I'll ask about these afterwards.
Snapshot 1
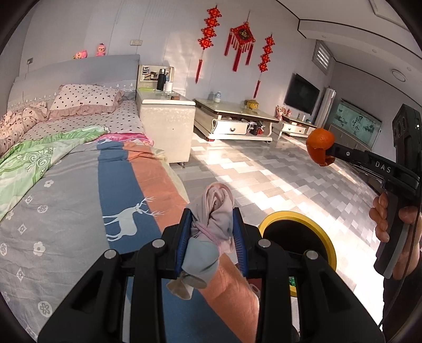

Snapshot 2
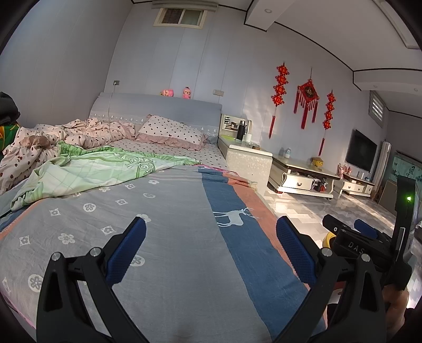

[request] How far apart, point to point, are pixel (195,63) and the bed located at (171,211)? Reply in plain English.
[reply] Around 8.0 feet.
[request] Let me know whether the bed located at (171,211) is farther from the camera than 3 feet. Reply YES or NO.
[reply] NO
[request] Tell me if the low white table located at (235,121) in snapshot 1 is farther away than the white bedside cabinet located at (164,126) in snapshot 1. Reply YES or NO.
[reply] YES
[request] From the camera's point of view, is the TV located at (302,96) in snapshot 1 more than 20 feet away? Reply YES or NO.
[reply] NO
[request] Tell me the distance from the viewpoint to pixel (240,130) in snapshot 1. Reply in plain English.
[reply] Maybe 7.4 feet.
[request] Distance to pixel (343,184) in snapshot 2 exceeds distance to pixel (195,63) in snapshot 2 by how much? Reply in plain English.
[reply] Pixel (343,184) in snapshot 2 is farther by 2.0 feet.
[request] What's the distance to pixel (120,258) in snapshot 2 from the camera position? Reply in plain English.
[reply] The depth is 0.2 feet.
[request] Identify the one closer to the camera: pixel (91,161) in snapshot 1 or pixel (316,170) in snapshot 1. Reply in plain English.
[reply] Going with pixel (91,161) in snapshot 1.
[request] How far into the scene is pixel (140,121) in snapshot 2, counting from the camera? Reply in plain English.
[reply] Pixel (140,121) in snapshot 2 sits about 6.4 feet away.
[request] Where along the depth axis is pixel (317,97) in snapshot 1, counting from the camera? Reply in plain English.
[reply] 12.2 feet.
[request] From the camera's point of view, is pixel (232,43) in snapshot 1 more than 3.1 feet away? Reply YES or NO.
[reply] YES
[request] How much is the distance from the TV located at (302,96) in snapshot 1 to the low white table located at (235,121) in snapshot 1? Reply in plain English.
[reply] Just about 9.0 feet.
